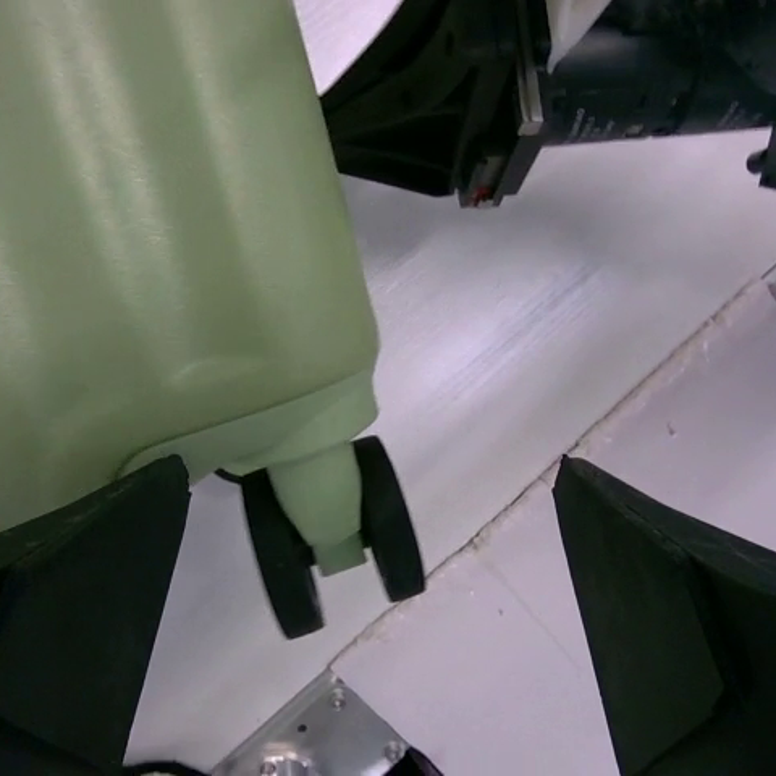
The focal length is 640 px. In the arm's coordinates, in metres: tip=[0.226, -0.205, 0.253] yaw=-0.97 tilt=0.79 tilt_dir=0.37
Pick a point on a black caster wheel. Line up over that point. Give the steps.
Black caster wheel: at (387, 532)
Where the gripper would land: (357, 452)
Gap right in the image ≈ 0.009 m
Gap up in the image ≈ -0.023 m
Image right, in the arm's axes = (cos(yaw), sin(yaw)) = (cos(-0.97), sin(-0.97)) = (0.565, -0.825)
Image up, in the arm's axes = (-sin(yaw), cos(yaw)) = (0.825, 0.565)
Move = gap right × image right + gap up × image up = 0.009 × (0.565, -0.825) + (-0.023) × (0.825, 0.565) = (-0.014, -0.020) m
Goal = tip + move = (0.226, -0.205) + (-0.014, -0.020) = (0.212, -0.225) m
Distance to move = √((-0.014)² + (-0.020)²) = 0.024 m
Lined up before moving (within 0.02 m)? 0.024 ≥ 0.02, so no
